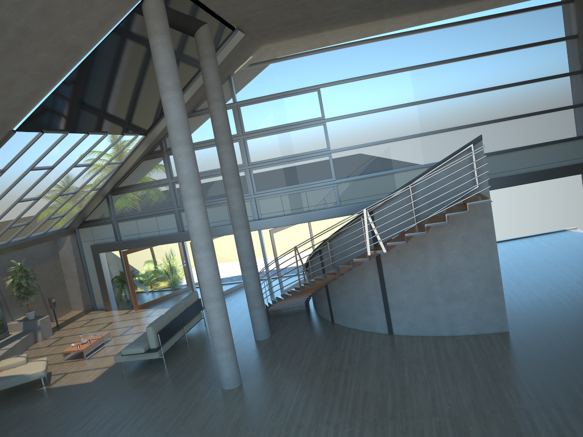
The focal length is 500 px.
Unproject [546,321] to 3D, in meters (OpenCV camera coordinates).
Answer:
(4.75, 1.93, 9.42)

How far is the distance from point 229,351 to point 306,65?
867 centimetres

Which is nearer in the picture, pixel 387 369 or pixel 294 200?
pixel 387 369

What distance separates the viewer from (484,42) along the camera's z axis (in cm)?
1399

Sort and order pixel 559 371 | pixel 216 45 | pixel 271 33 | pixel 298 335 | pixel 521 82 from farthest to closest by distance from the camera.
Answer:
pixel 521 82 → pixel 271 33 → pixel 216 45 → pixel 298 335 → pixel 559 371

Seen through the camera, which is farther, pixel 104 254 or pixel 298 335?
pixel 104 254

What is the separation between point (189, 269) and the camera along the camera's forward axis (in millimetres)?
15818

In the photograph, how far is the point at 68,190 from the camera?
1356 centimetres

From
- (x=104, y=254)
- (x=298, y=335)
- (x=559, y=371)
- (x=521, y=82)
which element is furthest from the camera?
(x=104, y=254)

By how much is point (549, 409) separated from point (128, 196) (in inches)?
522

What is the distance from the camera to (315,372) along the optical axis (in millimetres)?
9085

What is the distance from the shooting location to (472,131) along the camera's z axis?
14.3m

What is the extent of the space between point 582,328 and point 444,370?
275 cm

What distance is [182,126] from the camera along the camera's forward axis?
8.55 m

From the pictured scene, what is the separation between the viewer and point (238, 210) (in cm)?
1097

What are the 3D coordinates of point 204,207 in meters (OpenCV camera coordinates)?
(-1.52, -0.19, 8.78)

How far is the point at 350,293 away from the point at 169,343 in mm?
4192

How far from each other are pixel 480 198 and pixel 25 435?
8.67 m

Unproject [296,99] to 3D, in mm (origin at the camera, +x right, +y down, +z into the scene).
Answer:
(138, -3388, 14411)

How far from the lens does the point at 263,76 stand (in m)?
14.5

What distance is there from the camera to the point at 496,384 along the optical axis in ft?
24.6

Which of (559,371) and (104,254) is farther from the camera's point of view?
(104,254)

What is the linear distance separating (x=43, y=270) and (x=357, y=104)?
1156 centimetres
